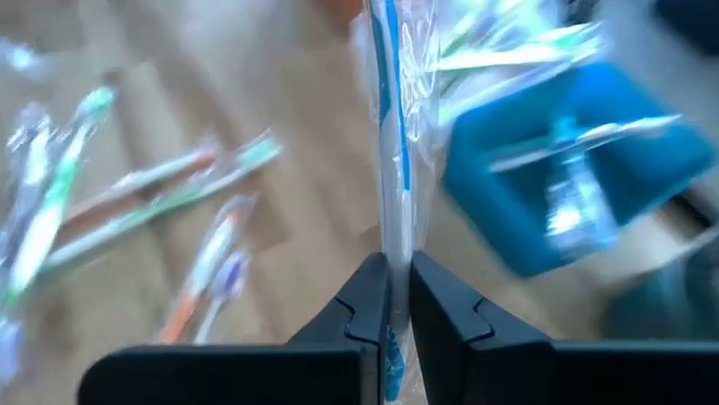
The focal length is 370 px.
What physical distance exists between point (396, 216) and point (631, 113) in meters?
0.321

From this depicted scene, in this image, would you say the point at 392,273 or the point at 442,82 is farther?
the point at 442,82

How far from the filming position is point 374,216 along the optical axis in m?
0.284

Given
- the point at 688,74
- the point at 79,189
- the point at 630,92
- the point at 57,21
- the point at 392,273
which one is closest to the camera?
the point at 392,273

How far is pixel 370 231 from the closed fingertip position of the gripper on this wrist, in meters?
0.168

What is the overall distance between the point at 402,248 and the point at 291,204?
0.654 ft

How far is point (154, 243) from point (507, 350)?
0.861 feet

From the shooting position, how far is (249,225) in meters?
0.267

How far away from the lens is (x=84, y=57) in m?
0.332

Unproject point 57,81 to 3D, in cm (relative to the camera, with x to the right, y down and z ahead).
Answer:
(-26.8, -10.4, 31.3)

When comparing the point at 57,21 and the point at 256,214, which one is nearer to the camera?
the point at 256,214

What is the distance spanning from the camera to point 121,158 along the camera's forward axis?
0.927 feet

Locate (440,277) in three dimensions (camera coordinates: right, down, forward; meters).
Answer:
(0.017, 0.018, 0.085)

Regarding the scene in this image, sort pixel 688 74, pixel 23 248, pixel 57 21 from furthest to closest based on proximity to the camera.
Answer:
pixel 688 74
pixel 57 21
pixel 23 248

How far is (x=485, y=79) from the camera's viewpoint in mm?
315

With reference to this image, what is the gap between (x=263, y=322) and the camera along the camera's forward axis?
233mm

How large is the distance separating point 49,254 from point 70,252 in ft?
0.035

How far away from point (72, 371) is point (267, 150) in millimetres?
191

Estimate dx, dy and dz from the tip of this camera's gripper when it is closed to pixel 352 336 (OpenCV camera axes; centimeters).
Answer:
(-1.3, 0.4, -5.0)

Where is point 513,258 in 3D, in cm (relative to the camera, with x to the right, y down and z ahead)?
(10.8, 4.1, 26.6)

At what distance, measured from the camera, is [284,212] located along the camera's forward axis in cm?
27.7

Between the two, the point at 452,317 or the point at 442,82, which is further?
the point at 442,82

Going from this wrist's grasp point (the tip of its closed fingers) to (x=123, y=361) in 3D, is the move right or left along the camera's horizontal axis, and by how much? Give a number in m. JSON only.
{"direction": "left", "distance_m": 0.033}

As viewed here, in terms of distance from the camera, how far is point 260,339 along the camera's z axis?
0.747ft

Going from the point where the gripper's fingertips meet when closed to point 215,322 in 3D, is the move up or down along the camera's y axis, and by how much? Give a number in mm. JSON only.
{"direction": "down", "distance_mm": 58}

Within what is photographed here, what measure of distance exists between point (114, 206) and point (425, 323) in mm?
266

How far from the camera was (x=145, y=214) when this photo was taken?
26.0cm
